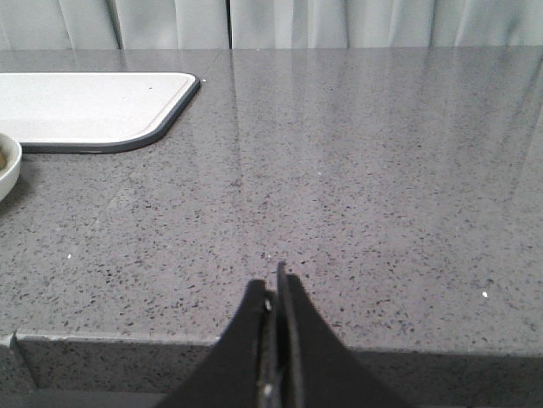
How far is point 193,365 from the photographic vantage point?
0.653ft

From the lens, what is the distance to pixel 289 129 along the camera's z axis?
15.98 inches

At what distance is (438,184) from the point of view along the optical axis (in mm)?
311

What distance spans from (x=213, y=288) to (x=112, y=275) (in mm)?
57

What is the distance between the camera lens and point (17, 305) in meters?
0.212

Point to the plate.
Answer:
[3, 175]

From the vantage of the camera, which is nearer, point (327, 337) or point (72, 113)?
point (327, 337)

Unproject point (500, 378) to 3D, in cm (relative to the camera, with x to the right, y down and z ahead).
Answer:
(10.1, 7.7, 19.1)

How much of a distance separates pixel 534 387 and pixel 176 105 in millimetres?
385

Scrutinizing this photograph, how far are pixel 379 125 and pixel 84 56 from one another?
0.519m

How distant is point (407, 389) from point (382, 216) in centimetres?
11.0

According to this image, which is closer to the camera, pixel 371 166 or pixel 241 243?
pixel 241 243

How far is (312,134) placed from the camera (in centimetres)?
39.4

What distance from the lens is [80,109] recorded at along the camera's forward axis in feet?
1.462

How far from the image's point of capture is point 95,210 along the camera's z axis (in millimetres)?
286

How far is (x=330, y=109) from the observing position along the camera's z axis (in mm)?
452

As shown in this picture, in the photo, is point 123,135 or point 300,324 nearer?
point 300,324

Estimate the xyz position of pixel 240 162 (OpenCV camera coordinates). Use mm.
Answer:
(-25, -34, 347)
